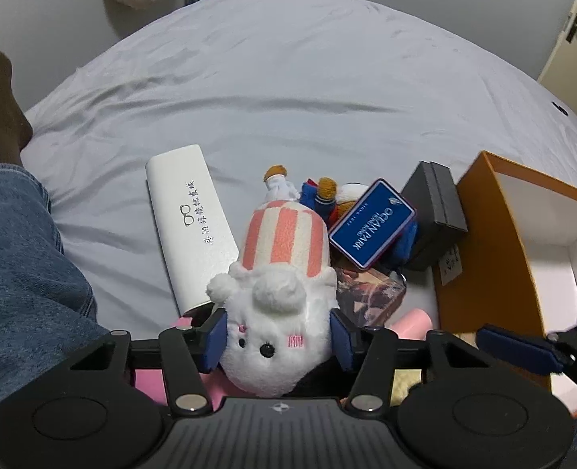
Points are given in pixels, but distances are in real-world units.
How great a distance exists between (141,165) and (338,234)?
0.742 ft

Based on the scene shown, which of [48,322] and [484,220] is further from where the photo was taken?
[484,220]

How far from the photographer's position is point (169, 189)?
0.819 ft

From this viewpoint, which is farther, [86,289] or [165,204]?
[165,204]

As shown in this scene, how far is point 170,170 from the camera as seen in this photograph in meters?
0.259

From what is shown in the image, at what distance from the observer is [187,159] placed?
267mm

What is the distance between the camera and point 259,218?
0.171m

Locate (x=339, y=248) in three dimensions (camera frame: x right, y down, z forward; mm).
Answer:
(38, 10, 220)

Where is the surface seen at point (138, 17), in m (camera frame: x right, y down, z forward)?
(-0.849, -1.260, 1.212)

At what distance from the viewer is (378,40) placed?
602 mm

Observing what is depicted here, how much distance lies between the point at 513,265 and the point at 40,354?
0.943 feet

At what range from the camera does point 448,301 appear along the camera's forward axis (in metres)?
0.235

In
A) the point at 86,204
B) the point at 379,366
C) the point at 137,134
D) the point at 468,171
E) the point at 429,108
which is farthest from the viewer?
the point at 429,108

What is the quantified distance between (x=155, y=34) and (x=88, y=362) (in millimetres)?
709

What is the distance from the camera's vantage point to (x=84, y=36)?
0.945 meters

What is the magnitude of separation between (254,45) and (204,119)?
0.262 metres

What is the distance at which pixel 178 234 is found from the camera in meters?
0.230

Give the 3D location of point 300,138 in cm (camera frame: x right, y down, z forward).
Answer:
(1.4, -11.5, 34.4)

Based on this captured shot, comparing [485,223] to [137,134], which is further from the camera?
[137,134]

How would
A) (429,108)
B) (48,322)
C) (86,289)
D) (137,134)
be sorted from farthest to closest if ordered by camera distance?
(429,108) > (137,134) > (86,289) > (48,322)

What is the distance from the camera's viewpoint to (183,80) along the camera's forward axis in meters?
0.393

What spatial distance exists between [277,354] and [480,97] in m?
0.715

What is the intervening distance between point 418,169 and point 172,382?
0.255 meters
